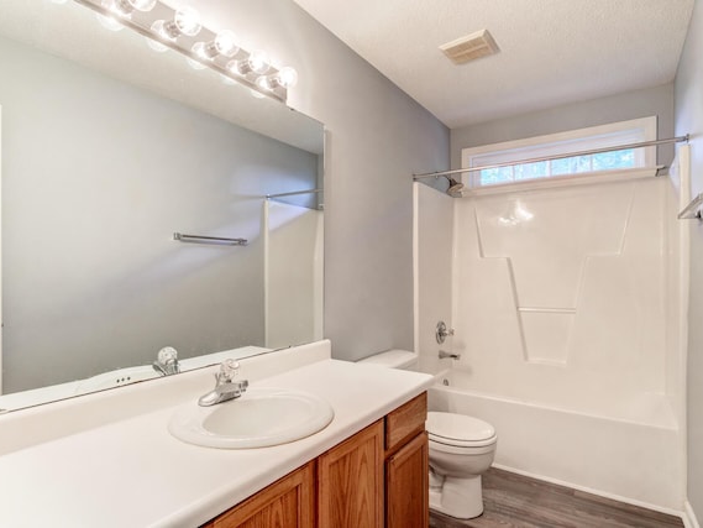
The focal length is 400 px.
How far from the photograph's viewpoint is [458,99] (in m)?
2.82

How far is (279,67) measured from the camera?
5.58 ft

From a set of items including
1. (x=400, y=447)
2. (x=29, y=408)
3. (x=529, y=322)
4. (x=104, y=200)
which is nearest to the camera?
(x=29, y=408)

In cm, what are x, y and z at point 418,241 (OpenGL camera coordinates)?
(45, 15, -275)

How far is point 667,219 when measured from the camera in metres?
2.61

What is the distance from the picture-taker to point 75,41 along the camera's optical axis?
1.05 metres

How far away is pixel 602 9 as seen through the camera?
1874 millimetres

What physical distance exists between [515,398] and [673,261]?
1.30m

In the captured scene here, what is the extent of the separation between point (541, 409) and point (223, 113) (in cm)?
231

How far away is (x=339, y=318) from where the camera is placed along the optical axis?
2020 millimetres

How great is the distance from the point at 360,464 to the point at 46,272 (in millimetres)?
988

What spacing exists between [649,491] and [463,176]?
2.37 m

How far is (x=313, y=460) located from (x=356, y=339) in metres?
1.18

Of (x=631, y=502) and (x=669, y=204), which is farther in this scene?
(x=669, y=204)

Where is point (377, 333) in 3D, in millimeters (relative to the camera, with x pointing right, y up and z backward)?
(147, -401, -2311)

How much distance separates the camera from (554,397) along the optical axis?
9.42 ft

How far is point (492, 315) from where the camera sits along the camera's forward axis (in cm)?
312

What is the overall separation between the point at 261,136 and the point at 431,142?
1.77 metres

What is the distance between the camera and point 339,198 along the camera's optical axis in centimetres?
203

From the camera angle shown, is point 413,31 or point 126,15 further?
point 413,31

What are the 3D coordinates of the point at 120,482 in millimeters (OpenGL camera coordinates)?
(-438, -414, -739)

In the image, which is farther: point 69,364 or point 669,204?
point 669,204

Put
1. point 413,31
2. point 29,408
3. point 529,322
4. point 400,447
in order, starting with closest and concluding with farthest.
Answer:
point 29,408 → point 400,447 → point 413,31 → point 529,322
